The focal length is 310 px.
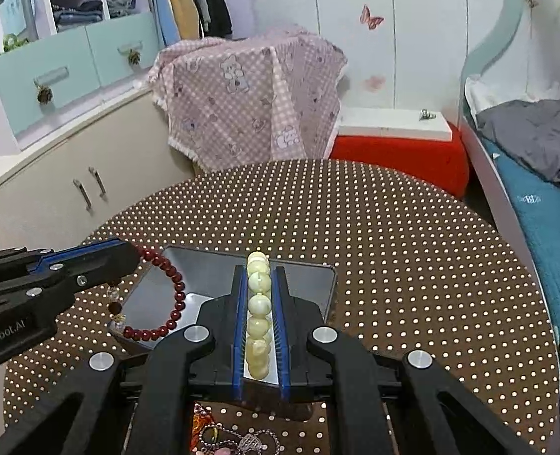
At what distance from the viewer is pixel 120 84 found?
902 mm

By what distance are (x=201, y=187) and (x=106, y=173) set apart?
56.5 cm

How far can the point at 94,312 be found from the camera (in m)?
0.273

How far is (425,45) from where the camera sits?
1204 millimetres

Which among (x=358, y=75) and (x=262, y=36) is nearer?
(x=262, y=36)

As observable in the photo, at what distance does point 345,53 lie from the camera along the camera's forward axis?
1.360 metres

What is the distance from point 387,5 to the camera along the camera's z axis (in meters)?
1.135

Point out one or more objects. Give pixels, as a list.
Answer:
- red bracelet (168, 303)
- pale yellow bead bracelet (258, 308)

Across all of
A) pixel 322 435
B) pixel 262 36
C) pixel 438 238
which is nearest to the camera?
pixel 322 435

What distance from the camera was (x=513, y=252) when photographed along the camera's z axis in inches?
10.45

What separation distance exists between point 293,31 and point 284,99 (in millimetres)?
614

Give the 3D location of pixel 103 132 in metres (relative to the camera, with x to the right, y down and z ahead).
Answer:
(-0.527, -0.277, 0.783)

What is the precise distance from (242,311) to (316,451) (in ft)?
0.487

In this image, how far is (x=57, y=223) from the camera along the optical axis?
2.204ft

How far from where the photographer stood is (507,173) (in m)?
0.839

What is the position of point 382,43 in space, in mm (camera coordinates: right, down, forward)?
(529, -895, 1272)

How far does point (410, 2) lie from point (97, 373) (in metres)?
1.648

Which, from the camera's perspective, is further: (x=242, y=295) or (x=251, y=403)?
(x=251, y=403)
